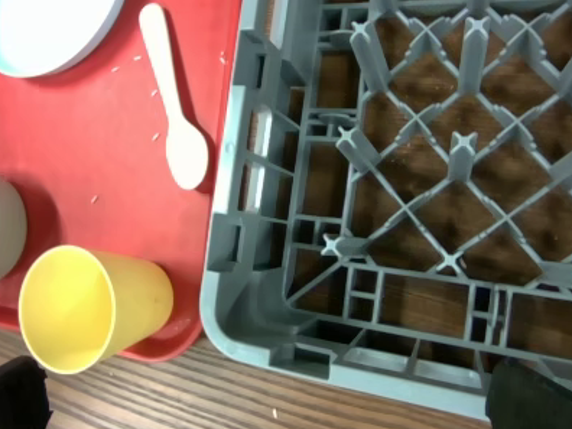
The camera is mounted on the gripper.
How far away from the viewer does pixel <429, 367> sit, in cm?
22.6 cm.
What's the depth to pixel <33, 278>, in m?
0.287 m.
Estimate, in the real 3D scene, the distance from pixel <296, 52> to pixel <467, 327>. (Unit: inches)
7.5 in.
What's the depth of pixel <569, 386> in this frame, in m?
0.224 m.
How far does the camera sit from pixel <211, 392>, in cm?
33.5 cm.
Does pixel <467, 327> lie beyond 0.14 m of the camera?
Yes.
